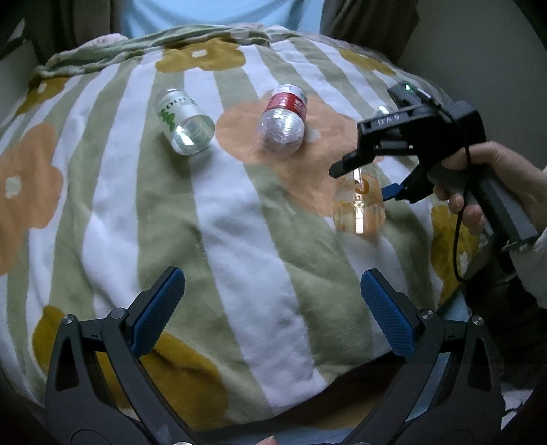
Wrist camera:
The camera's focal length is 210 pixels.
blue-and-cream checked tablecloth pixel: no blue-and-cream checked tablecloth in this image
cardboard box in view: N
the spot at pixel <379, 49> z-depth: 883 mm
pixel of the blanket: <228, 88>
